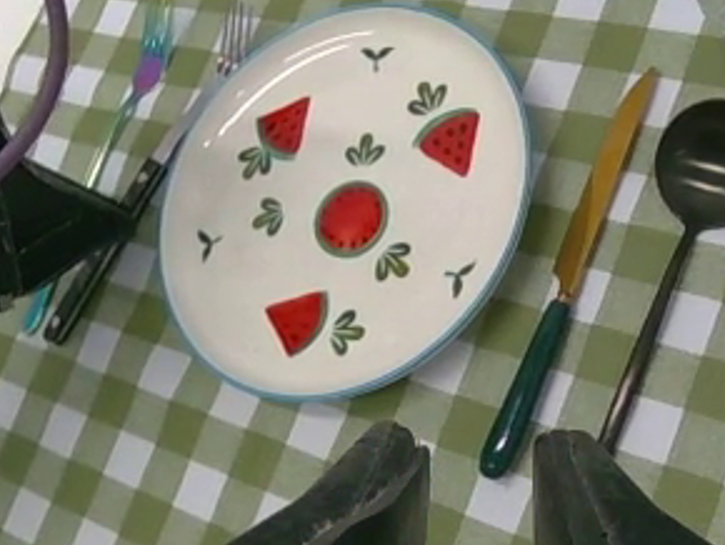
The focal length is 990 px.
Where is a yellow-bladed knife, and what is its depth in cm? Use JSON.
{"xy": [596, 196], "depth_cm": 43.9}
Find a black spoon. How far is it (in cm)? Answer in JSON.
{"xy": [713, 158], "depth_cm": 40.2}
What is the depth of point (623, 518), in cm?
10.0
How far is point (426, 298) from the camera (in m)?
0.452
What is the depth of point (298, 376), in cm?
46.2
